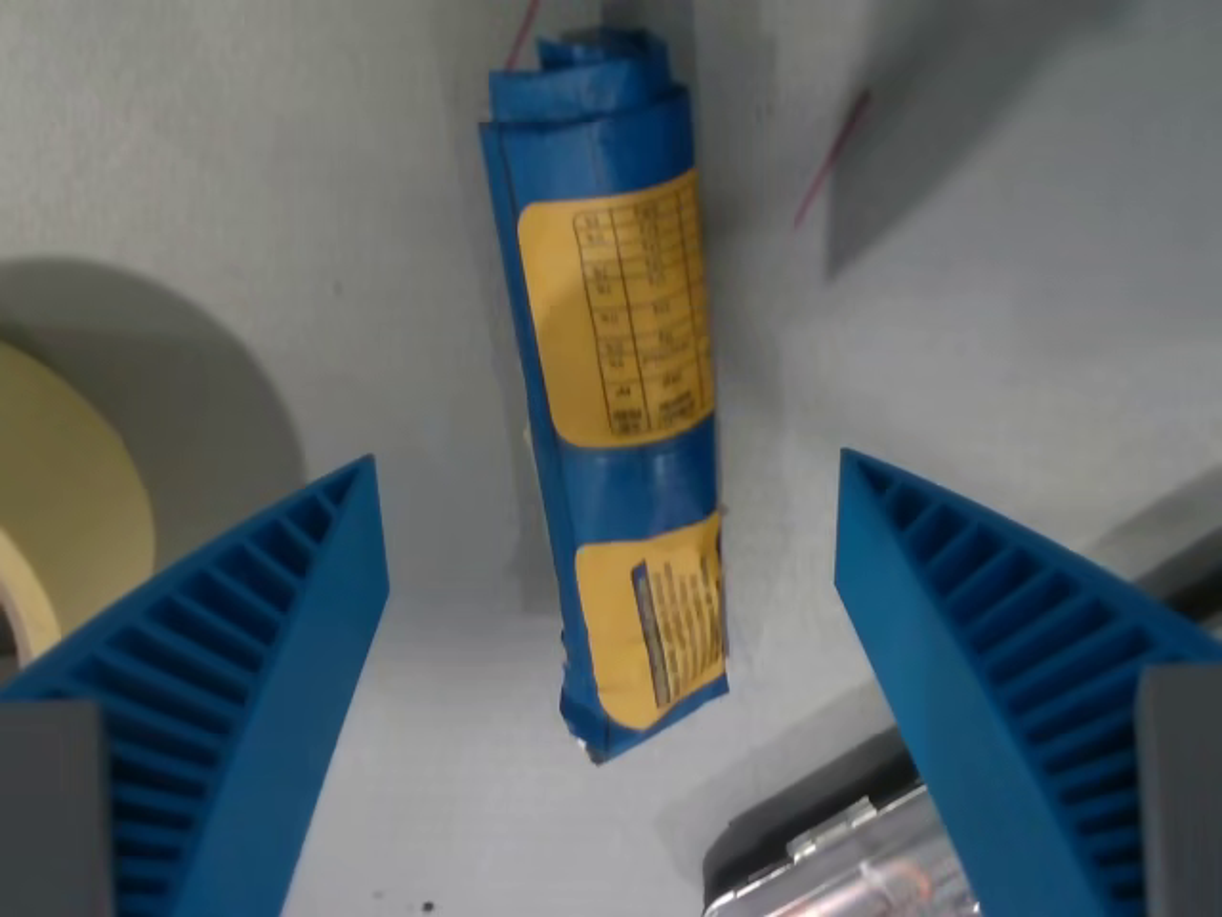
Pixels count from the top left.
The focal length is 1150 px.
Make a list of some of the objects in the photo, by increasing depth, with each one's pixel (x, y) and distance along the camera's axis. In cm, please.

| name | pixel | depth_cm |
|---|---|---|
| blue yellow wrapped packet | [589, 153] | 20.2 |
| masking tape roll | [77, 528] | 23.2 |

